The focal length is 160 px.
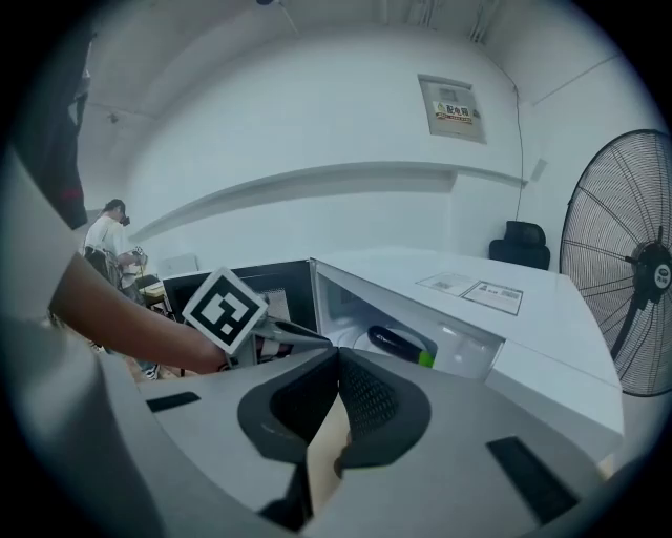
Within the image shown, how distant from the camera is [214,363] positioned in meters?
0.14

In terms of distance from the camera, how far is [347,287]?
0.769 feet

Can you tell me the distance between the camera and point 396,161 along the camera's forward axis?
2.736 feet

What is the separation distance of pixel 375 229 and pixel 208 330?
44.34 inches

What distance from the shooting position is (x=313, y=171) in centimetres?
99.4

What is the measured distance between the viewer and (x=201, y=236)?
1.36 m

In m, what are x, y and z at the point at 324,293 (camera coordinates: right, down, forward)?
(-0.030, 0.056, 0.363)

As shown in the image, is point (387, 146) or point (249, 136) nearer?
point (387, 146)

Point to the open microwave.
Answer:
(525, 326)

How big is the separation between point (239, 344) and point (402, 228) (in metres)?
1.17

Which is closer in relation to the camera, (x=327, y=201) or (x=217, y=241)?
(x=327, y=201)

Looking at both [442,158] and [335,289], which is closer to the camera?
[335,289]

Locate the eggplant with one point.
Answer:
(399, 343)

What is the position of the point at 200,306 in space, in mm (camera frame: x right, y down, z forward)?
(-132, 35, 121)

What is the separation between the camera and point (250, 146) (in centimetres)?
93.2

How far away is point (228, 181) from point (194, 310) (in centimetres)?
140.4

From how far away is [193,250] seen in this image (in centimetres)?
142.6

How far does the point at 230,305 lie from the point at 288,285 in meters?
0.21

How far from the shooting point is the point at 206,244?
1.38 meters
